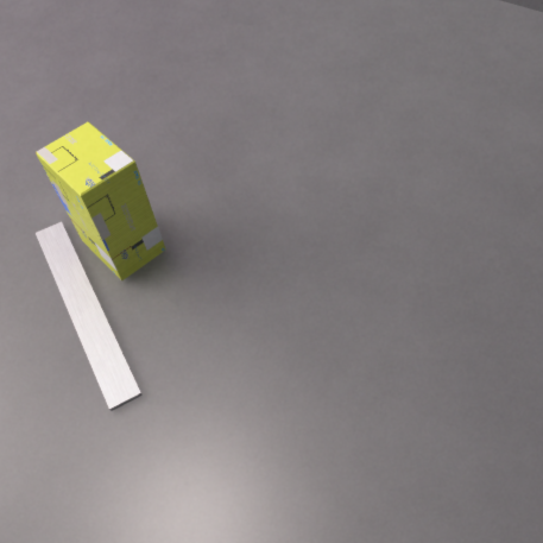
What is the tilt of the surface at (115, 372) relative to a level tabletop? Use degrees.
0
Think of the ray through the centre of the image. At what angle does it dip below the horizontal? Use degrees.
55
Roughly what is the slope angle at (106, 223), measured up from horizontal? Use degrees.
90
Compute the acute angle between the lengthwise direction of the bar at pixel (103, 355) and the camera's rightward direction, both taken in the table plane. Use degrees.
61
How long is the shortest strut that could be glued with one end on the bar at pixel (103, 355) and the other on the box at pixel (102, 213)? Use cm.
0.7
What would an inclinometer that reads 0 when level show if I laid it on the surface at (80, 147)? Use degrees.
0
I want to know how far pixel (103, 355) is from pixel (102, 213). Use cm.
8.3
